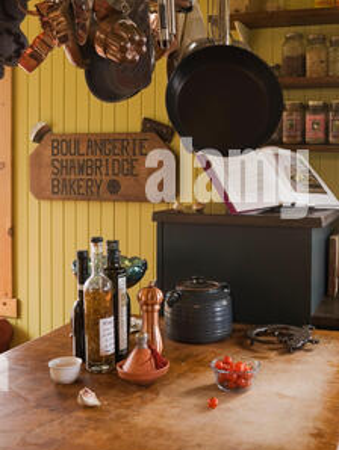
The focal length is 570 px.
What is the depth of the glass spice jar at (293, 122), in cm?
269.7
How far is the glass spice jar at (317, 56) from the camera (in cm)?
268.0
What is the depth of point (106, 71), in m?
1.74
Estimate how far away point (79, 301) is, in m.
1.48
